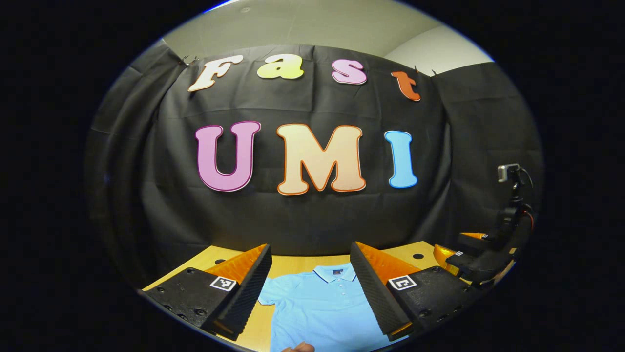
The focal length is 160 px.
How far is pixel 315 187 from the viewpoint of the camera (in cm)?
57.3

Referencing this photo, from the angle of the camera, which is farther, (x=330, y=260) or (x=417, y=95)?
(x=417, y=95)

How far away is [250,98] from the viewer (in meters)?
0.550

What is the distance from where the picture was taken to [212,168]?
0.535 metres

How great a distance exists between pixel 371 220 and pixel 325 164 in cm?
32.1

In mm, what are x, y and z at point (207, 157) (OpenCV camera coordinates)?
(-433, -101, 532)

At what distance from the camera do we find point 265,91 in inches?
21.98

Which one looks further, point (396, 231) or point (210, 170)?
point (396, 231)

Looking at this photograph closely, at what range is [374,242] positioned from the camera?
0.599 m

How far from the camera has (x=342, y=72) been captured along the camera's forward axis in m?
0.611

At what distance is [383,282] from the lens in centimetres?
6.9

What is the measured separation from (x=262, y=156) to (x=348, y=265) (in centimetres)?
55.9

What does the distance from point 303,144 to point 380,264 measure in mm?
526

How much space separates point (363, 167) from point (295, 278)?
1.713 ft

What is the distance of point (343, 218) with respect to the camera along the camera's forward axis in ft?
1.923

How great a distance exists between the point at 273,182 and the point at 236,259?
18.66 inches

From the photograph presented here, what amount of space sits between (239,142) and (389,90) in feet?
2.467

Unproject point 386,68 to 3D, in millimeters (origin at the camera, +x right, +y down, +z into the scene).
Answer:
(423, -719, 604)

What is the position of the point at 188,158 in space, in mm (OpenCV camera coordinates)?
(-556, -102, 527)

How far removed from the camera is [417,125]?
59.4cm
